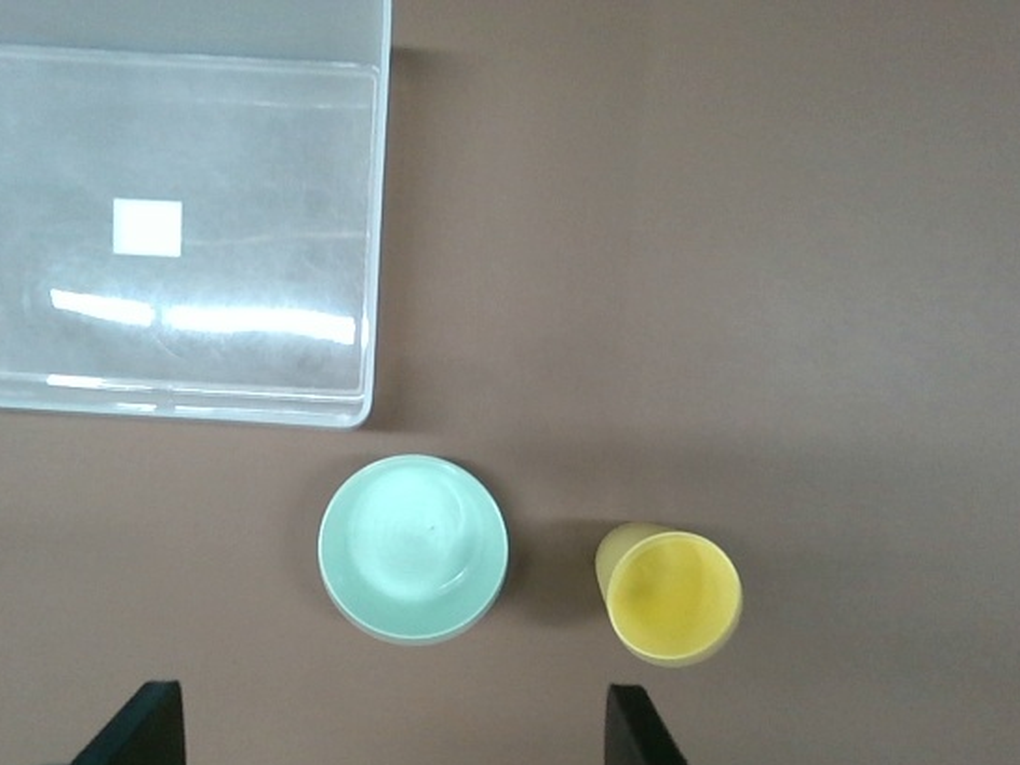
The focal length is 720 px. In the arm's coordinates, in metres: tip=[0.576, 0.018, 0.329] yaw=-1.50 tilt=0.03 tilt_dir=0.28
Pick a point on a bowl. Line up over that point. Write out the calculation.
Bowl: at (414, 546)
Spot straight below the gripper: (428, 516)
Offset right in the image: about -0.010 m
Offset up in the image: about -0.020 m
Image right, in the arm's axes = (cos(yaw), sin(yaw)) = (cos(-1.50), sin(-1.50)) = (0.071, -0.997)
Image up, in the arm's axes = (-sin(yaw), cos(yaw)) = (0.997, 0.071)
Move = offset right * image right + offset up * image up = -0.010 * (0.071, -0.997) + (-0.020) * (0.997, 0.071) = (-0.021, 0.009) m
Goal = tip + move = (0.576, 0.018) + (-0.021, 0.009) = (0.555, 0.027) m
Distance to move = sqrt((-0.021)^2 + 0.009^2) = 0.023 m
Lined up before moving (within 0.02 m)? 0.023 >= 0.02, so no
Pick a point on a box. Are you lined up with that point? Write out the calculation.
Box: at (268, 205)
Spot straight below the gripper: (428, 516)
Offset right in the image: about -0.101 m
Offset up in the image: about 0.209 m
Image right, in the arm's axes = (cos(yaw), sin(yaw)) = (cos(-1.50), sin(-1.50)) = (0.071, -0.997)
Image up, in the arm's axes = (-sin(yaw), cos(yaw)) = (0.997, 0.071)
Move = offset right * image right + offset up * image up = -0.101 * (0.071, -0.997) + 0.209 * (0.997, 0.071) = (0.201, 0.116) m
Goal = tip + move = (0.576, 0.018) + (0.201, 0.116) = (0.777, 0.134) m
Distance to move = sqrt(0.201^2 + 0.116^2) = 0.232 m
Lined up (within 0.02 m)? 0.232 >= 0.02, so no
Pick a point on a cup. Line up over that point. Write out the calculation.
Cup: at (671, 596)
Spot straight below the gripper: (428, 516)
Offset right in the image: about 0.161 m
Offset up in the image: about -0.054 m
Image right, in the arm's axes = (cos(yaw), sin(yaw)) = (cos(-1.50), sin(-1.50)) = (0.071, -0.997)
Image up, in the arm's axes = (-sin(yaw), cos(yaw)) = (0.997, 0.071)
Move = offset right * image right + offset up * image up = 0.161 * (0.071, -0.997) + (-0.054) * (0.997, 0.071) = (-0.042, -0.164) m
Goal = tip + move = (0.576, 0.018) + (-0.042, -0.164) = (0.534, -0.146) m
Distance to move = sqrt((-0.042)^2 + (-0.164)^2) = 0.169 m
Lined up before moving (within 0.02 m)? 0.169 >= 0.02, so no
